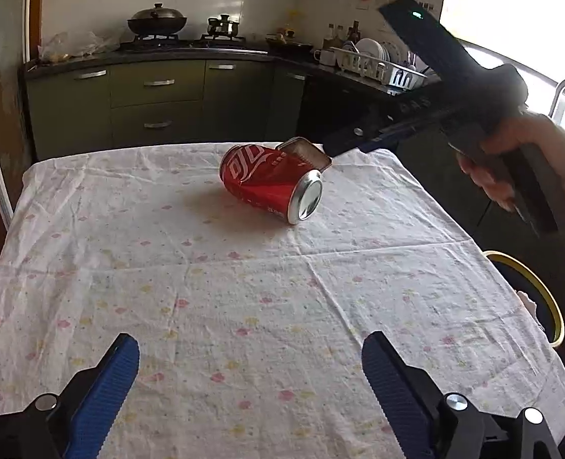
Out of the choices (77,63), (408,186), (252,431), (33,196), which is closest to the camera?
(252,431)

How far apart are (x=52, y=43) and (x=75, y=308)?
168.6cm

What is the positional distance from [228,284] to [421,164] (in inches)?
37.03

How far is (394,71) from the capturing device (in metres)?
1.236

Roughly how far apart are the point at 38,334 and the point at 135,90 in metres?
1.385

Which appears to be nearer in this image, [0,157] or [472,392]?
[472,392]

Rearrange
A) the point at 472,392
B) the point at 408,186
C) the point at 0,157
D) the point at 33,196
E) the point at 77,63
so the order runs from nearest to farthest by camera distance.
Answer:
the point at 472,392 < the point at 33,196 < the point at 408,186 < the point at 0,157 < the point at 77,63

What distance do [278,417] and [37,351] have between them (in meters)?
0.181

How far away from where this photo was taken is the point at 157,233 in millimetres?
296

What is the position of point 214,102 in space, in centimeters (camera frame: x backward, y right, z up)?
(-149.6, -33.4, 66.4)

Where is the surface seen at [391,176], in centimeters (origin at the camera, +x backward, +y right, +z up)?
(-51.5, 19.0, 9.3)

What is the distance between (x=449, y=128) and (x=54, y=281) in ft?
1.150

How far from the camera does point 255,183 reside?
0.341 m

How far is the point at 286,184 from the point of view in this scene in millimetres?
328

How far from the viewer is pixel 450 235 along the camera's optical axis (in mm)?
415

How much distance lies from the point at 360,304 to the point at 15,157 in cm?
126.7

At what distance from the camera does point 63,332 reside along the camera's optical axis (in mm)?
181

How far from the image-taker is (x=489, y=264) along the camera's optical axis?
1.226ft

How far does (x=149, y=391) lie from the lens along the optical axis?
0.168 meters

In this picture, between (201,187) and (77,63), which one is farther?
(77,63)

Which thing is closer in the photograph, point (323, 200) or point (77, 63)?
point (323, 200)

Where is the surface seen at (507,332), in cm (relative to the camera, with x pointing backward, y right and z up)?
(-27.5, 26.4, -10.8)

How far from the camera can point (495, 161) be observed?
19.8 centimetres
